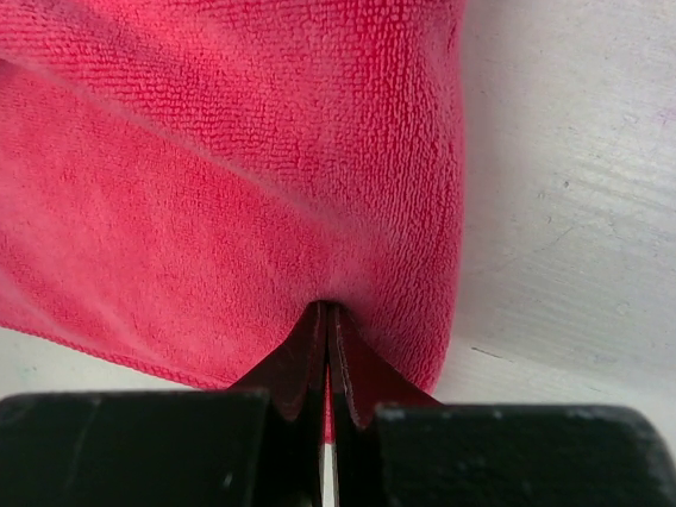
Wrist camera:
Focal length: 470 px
[request] Which of the surface at (380,117) and the surface at (139,139) is the camera farther from?
[reply] the surface at (139,139)
[request] Which of the surface at (355,276) and the surface at (369,32) is the camera farther from?
[reply] the surface at (355,276)
[request] Which of the surface at (18,286) and the surface at (374,387) is the camera farther from?
[reply] the surface at (18,286)
[request] Find the distance between the surface at (27,124) and the camera. Give it in mm. Roughly is fine.
[reply] It's 136 millimetres away.
[request] Measure the surface at (380,117) to the surface at (27,124), straight line. Give it in mm. Roughly is fine.
[reply] That's roughly 107 millimetres.
[request] What's the as-the-crow-flies distance from the surface at (18,286) to the surface at (374,387), in mm? Roughly is fine.
[reply] They're about 167 millimetres apart.
